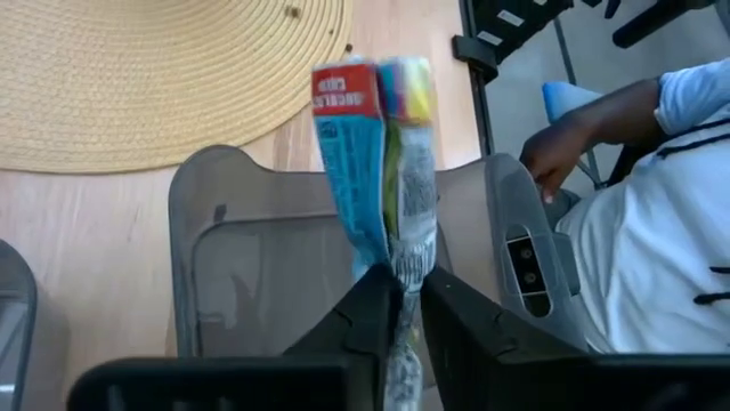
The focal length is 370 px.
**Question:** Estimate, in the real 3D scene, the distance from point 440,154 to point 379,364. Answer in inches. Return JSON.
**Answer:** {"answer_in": 10.6}

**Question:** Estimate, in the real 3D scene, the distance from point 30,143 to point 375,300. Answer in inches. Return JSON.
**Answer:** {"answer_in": 8.1}

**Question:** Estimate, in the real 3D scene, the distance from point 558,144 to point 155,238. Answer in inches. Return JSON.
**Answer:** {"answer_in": 22.5}

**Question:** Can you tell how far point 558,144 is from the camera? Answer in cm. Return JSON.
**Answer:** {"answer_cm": 57.6}

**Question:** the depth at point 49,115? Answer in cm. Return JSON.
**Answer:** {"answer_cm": 19.0}

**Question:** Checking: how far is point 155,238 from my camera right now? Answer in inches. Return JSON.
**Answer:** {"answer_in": 7.7}

